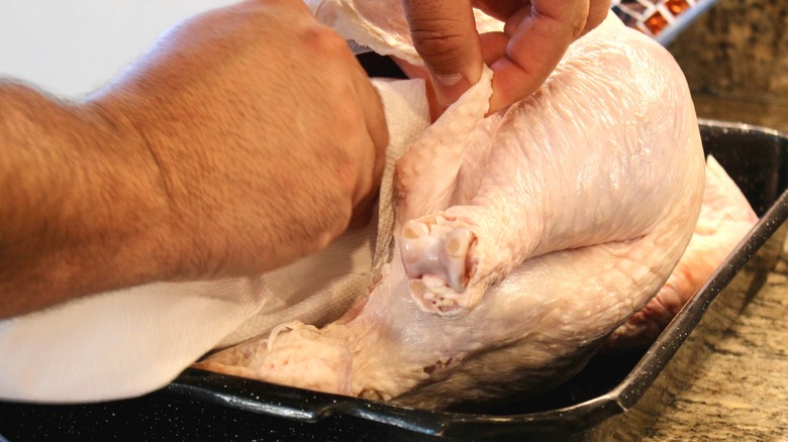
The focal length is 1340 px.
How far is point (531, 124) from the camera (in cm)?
70.1
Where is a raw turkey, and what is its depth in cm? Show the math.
Pixel: (508, 231)
Opposite edges: (314, 389), (682, 82)
Size in the image = √((682 − 314)² + (389 − 82)²) = 479 px
Actual size ≈ 25.0 cm
Distance = focal length × actual size / size in the image = 1340 × 25.0 / 479 = 69.9 cm
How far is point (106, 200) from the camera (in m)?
0.564
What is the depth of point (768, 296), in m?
0.920
